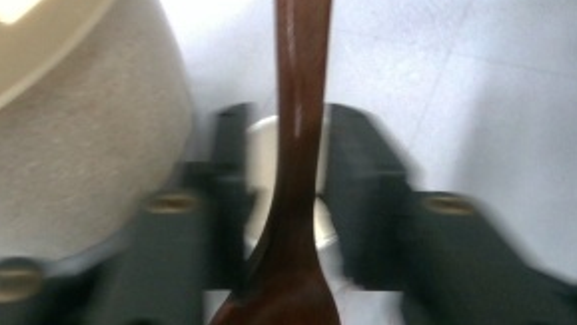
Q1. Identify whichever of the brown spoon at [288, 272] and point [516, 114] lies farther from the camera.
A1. Point [516, 114].

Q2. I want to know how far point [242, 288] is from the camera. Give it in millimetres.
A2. Approximately 98 millimetres.

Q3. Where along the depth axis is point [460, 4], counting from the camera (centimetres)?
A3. Approximately 30.1 centimetres.

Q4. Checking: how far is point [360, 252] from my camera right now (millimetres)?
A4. Approximately 90 millimetres.

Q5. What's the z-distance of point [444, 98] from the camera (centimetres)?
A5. Approximately 26.2 centimetres.

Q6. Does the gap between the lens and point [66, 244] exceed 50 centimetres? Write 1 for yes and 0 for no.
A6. 0

